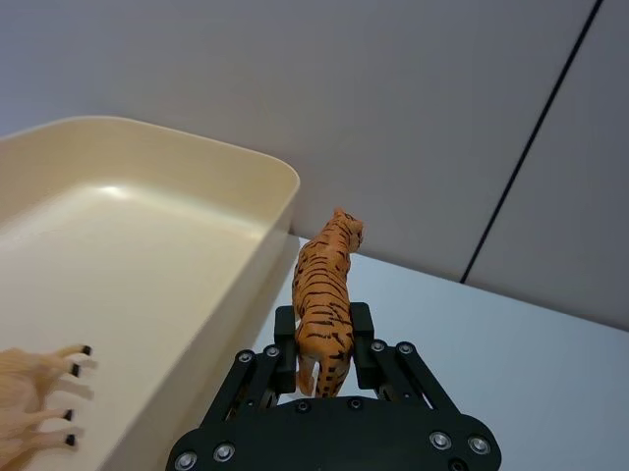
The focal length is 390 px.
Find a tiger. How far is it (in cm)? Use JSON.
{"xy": [324, 290], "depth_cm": 16.4}
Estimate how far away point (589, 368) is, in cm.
32.0
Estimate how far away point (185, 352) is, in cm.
18.3
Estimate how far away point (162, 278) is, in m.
0.33
